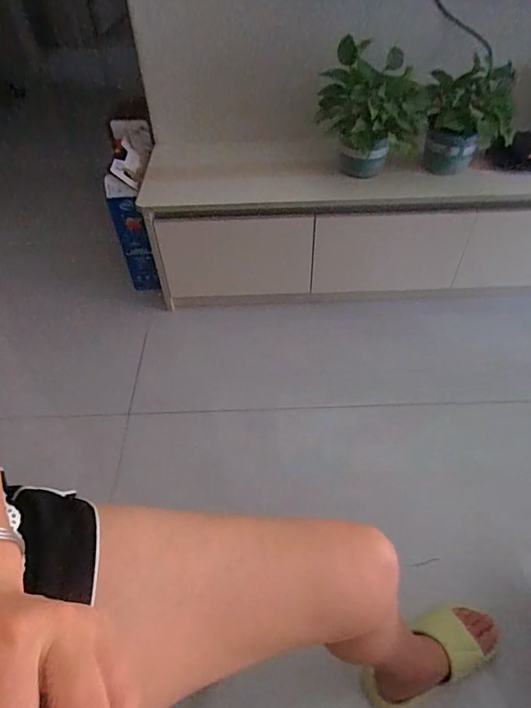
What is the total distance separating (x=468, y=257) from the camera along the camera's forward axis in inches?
45.72

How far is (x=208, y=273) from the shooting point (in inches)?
47.31

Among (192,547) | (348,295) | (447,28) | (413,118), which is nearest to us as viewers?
(192,547)

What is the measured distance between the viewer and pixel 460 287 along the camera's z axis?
1.239 metres

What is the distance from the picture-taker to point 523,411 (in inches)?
40.91

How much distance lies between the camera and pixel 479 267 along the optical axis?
3.886ft

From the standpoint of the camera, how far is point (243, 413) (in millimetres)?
1063

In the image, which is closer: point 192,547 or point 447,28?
point 192,547

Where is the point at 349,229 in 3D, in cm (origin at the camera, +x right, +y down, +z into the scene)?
(20.4, -30.2, 109.0)

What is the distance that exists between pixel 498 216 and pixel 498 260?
0.145 meters

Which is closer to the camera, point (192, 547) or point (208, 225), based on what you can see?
point (192, 547)

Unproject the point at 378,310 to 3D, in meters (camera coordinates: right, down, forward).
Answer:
(0.320, -0.123, 1.270)

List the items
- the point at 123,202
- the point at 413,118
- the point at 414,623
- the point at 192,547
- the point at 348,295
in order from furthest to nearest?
the point at 348,295 > the point at 123,202 > the point at 413,118 > the point at 414,623 > the point at 192,547

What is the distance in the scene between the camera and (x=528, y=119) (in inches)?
42.92

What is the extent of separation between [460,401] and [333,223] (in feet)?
1.711

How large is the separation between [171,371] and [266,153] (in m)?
0.676

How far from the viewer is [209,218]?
3.484 feet

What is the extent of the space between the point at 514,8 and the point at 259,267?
0.731 meters

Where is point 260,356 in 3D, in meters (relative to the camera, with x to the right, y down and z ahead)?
(-0.015, 0.008, 1.327)

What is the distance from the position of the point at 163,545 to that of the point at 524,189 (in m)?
1.046

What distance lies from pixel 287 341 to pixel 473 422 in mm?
536

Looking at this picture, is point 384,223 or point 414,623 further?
point 384,223

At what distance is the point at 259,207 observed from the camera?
1.055 metres
